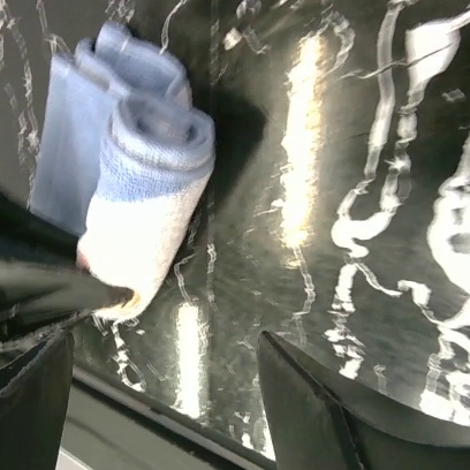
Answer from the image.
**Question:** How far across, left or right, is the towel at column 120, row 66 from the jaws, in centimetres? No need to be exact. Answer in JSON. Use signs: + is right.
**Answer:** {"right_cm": -2}

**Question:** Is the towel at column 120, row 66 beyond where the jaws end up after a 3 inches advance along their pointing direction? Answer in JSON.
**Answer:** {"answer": true}

